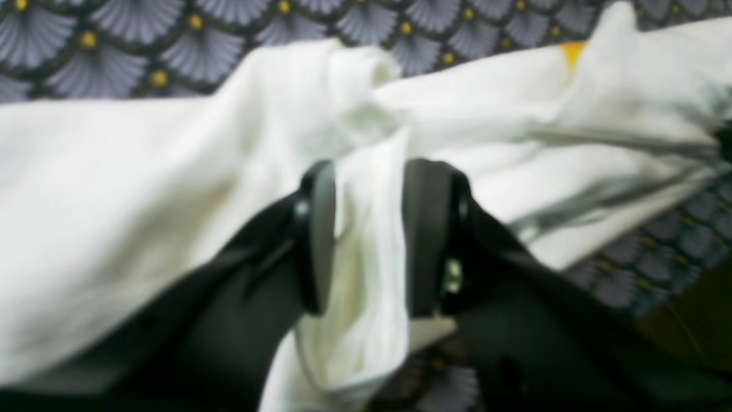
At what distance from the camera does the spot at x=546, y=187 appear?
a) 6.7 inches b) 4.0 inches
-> a)
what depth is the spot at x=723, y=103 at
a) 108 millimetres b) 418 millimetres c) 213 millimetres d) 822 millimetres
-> c)
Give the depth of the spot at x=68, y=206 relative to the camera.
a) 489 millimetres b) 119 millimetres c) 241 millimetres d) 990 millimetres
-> b)
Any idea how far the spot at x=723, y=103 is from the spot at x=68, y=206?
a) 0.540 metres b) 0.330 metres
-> b)
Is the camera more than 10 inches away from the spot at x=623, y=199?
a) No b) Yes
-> a)
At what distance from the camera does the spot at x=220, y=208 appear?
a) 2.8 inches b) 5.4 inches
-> b)
